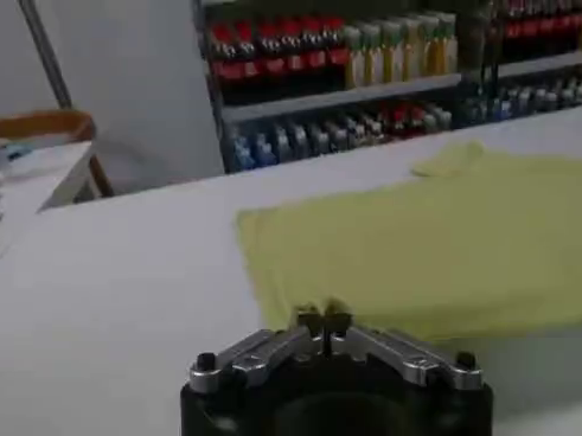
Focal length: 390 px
Query: What margin of depth does the spot at pixel (421, 24) have over the spot at pixel (338, 260)?
Result: 93.0 centimetres
Query: Which object lies further away from the lens, the spot at pixel (123, 225) or the spot at pixel (550, 353)?
Result: The spot at pixel (123, 225)
Query: Is the spot at pixel (372, 229) more distant from the camera than 68 centimetres?
Result: Nope
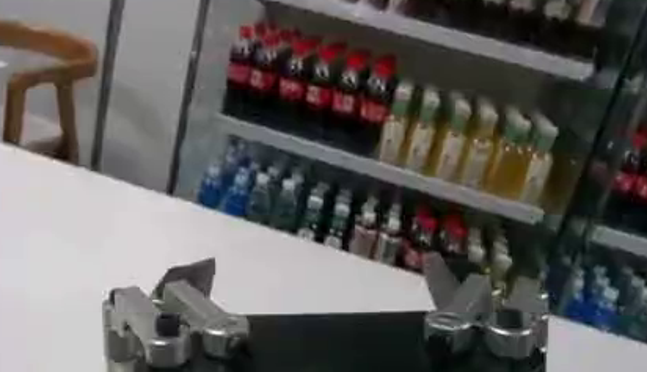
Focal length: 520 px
Query: What margin of depth does the spot at pixel (175, 11) have over the spot at pixel (84, 229)?
Result: 138.6 centimetres
Query: Which object lies further away from the lens, the spot at pixel (3, 72) or the spot at pixel (368, 165)?
Result: The spot at pixel (368, 165)
Query: Is the spot at pixel (206, 247) more distant from the camera than 30 centimetres?
Result: Yep
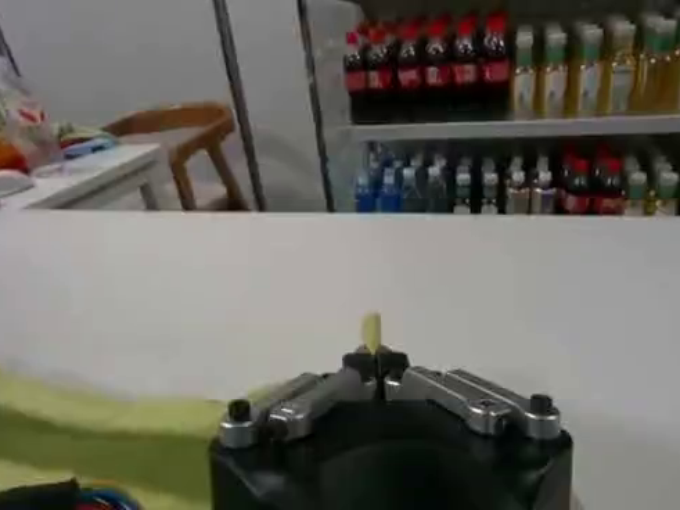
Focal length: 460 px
Query: Which object lies further away from the lens, the spot at pixel (38, 402) or the spot at pixel (664, 139)?
Result: The spot at pixel (664, 139)
Query: Is the spot at pixel (564, 349) more distant from the camera than 20 centimetres?
Result: Yep
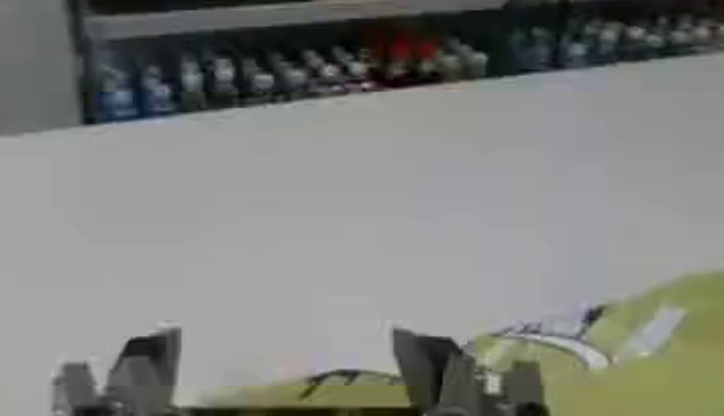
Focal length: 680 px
Query: Which object lies further away from the lens, the spot at pixel (366, 353) or the spot at pixel (663, 80)?
Result: The spot at pixel (663, 80)
Query: Is the spot at pixel (698, 121) more distant from the camera than 30 centimetres?
Result: Yep
